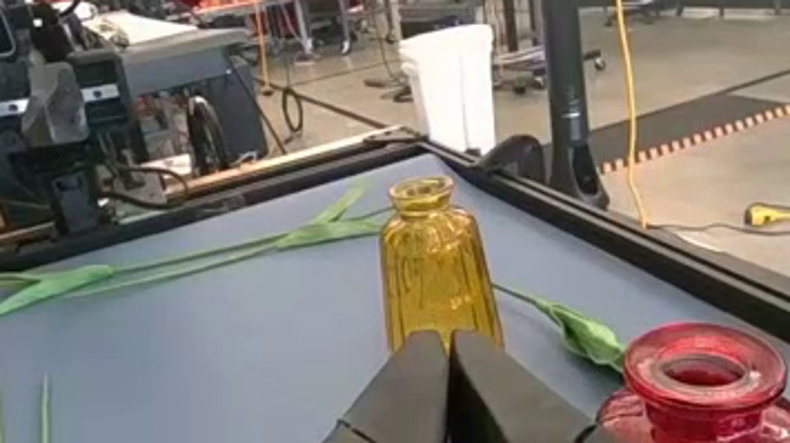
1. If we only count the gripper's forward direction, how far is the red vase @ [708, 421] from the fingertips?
That'd be 4.7 cm.
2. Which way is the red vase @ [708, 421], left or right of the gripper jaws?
The red vase @ [708, 421]? right.
